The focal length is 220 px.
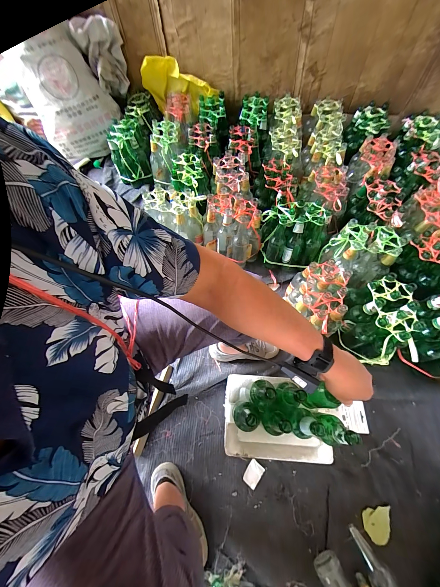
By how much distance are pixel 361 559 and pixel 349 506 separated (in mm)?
110

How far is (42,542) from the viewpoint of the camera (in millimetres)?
196

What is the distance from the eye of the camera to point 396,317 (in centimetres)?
69.9

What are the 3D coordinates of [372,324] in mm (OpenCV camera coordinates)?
(515, 105, 753)

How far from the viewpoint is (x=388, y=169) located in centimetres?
99.1

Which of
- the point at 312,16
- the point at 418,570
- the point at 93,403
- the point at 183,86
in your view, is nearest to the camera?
the point at 93,403

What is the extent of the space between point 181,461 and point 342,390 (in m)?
0.641

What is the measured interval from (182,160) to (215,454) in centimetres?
120.4

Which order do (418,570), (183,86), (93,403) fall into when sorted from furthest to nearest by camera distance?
1. (183,86)
2. (418,570)
3. (93,403)

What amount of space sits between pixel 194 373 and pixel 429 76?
176.9 cm

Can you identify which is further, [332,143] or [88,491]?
[332,143]

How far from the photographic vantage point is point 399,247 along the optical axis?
78.4 cm

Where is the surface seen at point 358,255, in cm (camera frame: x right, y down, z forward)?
(54.4, -14.8, 87.5)

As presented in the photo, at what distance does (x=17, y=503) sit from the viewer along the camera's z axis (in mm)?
192

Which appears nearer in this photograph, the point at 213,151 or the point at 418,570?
the point at 418,570

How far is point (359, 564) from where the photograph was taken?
0.633 m

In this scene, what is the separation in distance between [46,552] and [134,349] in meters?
0.266

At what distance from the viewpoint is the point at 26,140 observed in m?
0.175

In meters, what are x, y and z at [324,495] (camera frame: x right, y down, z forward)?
(0.340, 0.655, 0.726)

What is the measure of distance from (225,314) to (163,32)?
58.93 inches

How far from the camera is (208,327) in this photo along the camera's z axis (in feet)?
1.444

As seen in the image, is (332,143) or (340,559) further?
(332,143)

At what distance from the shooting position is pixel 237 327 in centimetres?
38.1
